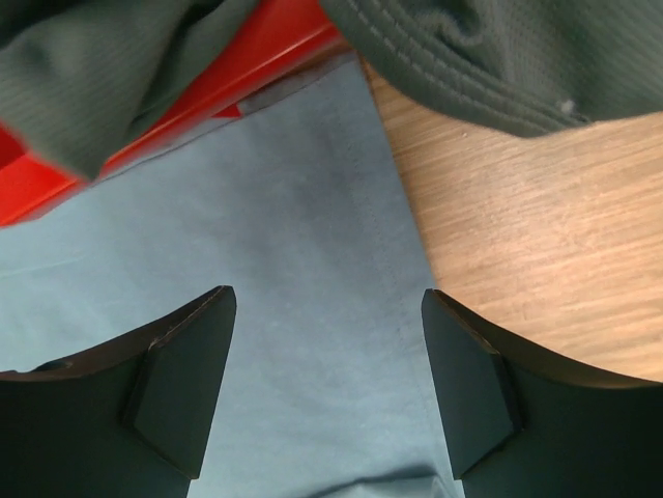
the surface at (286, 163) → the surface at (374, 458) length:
15.7 centimeters
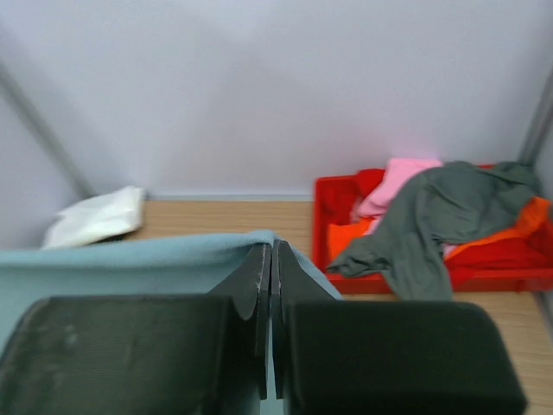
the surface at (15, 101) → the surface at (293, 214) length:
76.4 centimeters
